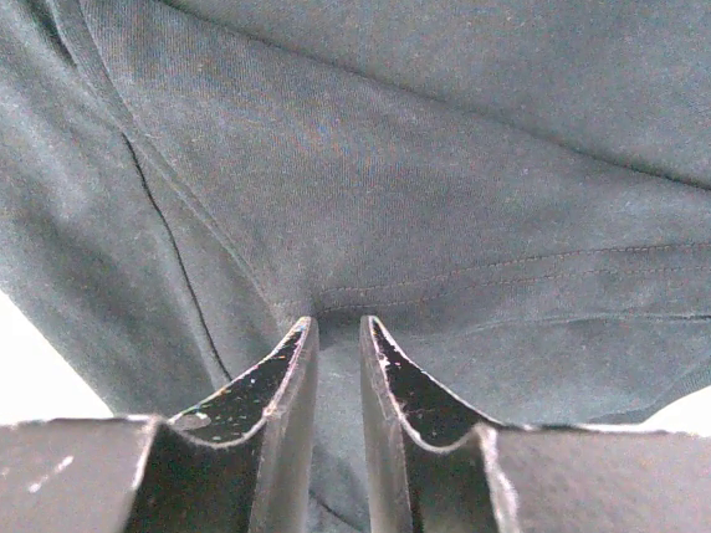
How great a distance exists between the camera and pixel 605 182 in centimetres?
14.2

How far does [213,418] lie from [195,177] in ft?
0.261

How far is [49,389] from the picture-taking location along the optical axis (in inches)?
7.58

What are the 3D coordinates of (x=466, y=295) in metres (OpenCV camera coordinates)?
(0.035, 0.009, 0.154)

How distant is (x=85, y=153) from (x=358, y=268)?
8.3 centimetres

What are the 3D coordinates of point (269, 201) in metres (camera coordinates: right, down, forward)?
(-0.025, -0.018, 0.138)

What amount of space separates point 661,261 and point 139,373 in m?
0.174

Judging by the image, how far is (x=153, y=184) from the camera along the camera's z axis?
13.7 cm

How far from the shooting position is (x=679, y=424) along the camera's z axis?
202mm

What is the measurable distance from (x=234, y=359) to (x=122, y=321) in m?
0.038

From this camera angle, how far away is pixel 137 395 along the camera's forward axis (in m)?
0.165

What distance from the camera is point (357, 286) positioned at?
14.8cm

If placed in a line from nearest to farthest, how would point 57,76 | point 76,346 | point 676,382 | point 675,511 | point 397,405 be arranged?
1. point 675,511
2. point 397,405
3. point 57,76
4. point 76,346
5. point 676,382

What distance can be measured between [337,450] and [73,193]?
5.06 inches

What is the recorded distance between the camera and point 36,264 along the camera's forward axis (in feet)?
0.469

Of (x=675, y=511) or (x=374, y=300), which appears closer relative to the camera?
(x=675, y=511)

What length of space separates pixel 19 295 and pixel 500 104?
0.502ft

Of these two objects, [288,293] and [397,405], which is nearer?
[397,405]

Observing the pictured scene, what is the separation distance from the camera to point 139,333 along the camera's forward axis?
15.9 cm

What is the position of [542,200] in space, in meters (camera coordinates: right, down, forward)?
(0.055, -0.019, 0.143)

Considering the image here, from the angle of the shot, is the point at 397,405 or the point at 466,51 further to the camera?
the point at 466,51

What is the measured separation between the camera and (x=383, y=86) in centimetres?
12.9

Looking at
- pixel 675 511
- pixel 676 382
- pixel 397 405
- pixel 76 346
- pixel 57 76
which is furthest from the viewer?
pixel 676 382
